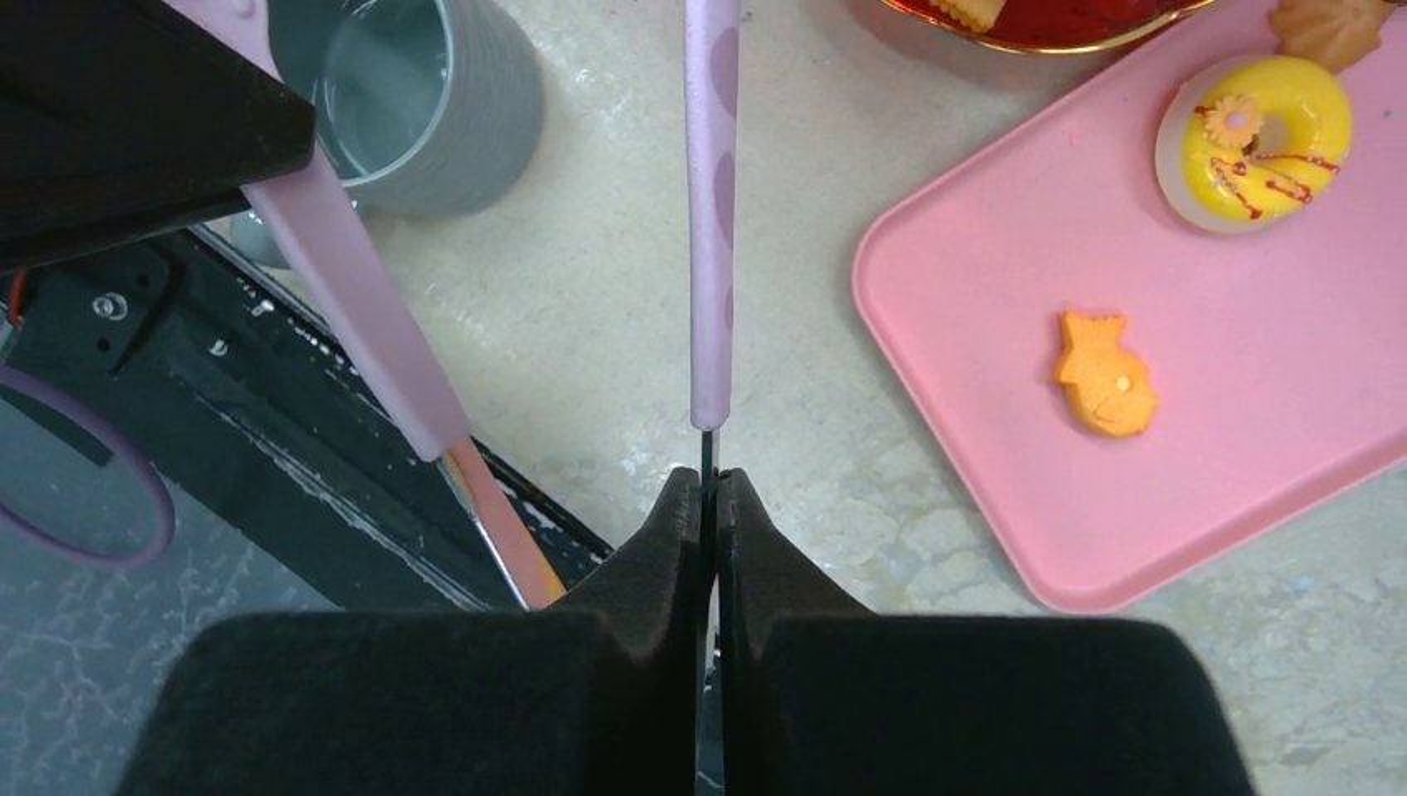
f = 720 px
Trimming the image upward from its lower edge, which of the yellow doughnut or the orange fish biscuit is the last to be trimmed off?
The yellow doughnut
If I push the yellow doughnut from its left side, will it move toward the centre or away from the centre of the photo?
Away from the centre
